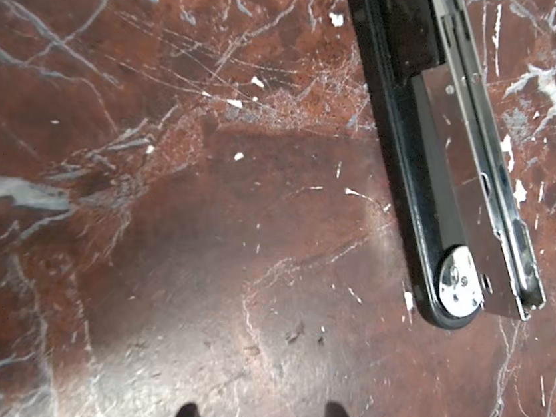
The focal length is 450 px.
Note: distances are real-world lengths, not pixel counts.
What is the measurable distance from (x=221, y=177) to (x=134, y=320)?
52mm

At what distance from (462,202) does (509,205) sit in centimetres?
1.6

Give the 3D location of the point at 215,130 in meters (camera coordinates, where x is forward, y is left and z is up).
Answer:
(0.152, 0.022, 0.025)

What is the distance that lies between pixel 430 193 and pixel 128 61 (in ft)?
0.415

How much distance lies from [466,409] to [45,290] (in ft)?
0.623

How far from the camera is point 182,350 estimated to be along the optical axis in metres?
0.153

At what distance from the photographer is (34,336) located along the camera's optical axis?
0.131 meters

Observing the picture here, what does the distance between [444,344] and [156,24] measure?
17.5cm

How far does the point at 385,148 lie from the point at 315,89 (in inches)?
1.52

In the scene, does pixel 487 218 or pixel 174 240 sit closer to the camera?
pixel 174 240

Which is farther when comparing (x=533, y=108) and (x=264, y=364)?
(x=533, y=108)

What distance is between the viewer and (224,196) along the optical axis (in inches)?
6.12

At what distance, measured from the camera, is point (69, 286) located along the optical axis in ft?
0.441

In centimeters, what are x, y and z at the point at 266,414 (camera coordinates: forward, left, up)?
(16.9, 0.5, -6.9)

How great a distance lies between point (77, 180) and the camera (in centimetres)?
13.3

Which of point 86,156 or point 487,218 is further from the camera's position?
point 487,218

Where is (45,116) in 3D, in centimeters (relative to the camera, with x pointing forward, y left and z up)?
(12.7, 6.8, 2.5)

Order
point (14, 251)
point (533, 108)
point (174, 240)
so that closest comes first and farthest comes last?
point (14, 251)
point (174, 240)
point (533, 108)

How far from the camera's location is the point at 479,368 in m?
0.222

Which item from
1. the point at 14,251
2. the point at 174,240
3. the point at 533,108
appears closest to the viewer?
the point at 14,251

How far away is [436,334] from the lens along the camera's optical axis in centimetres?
20.7

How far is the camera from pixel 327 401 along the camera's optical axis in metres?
0.182

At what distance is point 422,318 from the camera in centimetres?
20.3
